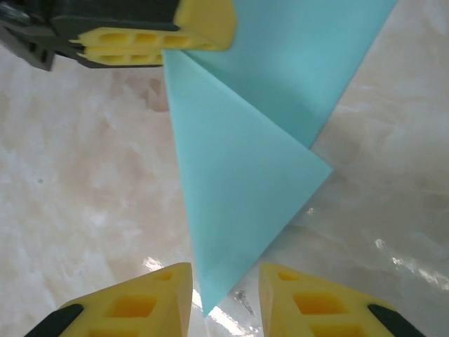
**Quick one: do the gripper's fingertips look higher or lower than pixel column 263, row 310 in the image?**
higher

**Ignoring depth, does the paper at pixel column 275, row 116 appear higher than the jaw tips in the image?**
yes

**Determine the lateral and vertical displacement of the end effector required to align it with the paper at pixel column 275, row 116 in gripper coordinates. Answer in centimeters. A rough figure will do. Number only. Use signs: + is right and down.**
[3, -4]

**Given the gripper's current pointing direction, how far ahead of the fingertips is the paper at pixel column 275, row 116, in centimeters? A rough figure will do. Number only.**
7

